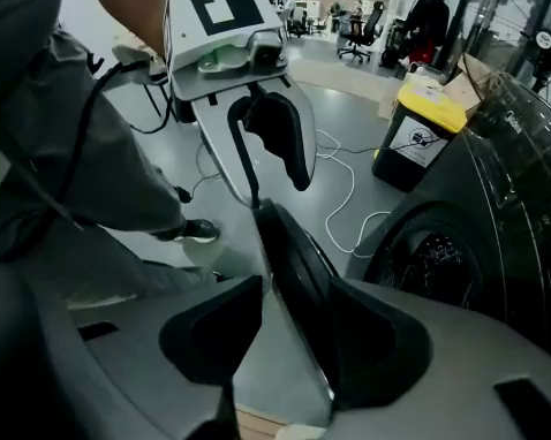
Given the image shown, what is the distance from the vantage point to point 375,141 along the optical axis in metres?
1.167

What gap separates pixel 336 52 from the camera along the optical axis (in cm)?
234.1

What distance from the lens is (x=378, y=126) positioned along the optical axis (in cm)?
124.8

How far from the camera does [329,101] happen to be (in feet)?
4.682

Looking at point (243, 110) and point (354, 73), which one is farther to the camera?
point (354, 73)

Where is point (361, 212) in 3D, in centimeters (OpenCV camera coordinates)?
(49.6, -3.6, 94.2)

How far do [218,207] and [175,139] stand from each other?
2.984 ft

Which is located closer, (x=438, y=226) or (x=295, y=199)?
(x=438, y=226)

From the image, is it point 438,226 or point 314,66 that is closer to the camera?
point 438,226

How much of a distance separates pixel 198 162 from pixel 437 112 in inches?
59.26

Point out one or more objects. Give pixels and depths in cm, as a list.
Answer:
- yellow-lidded bin [425,130]: 57.4 cm

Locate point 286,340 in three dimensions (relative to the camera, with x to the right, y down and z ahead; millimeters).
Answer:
(39, 573, 763)

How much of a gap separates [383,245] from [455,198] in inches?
10.99

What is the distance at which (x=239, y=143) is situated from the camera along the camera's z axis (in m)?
0.123

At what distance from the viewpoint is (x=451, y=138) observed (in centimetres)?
50.1

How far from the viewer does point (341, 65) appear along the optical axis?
196.2cm

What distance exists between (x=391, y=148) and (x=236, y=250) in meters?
1.030

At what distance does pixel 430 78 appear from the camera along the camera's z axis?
674 millimetres
